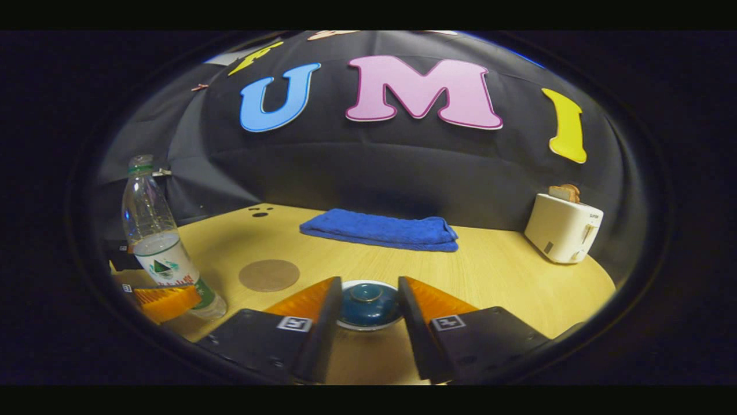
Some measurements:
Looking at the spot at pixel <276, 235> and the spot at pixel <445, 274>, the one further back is the spot at pixel <276, 235>.
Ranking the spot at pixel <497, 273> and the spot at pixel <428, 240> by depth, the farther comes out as the spot at pixel <428, 240>.
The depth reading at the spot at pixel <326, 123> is 40.9 centimeters.
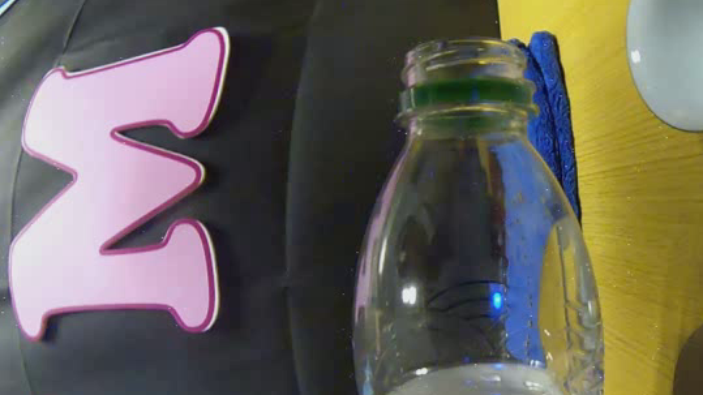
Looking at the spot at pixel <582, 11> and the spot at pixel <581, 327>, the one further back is the spot at pixel <582, 11>.
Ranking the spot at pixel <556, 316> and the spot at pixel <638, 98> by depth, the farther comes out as the spot at pixel <638, 98>.
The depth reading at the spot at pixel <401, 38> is 49.3 centimeters.
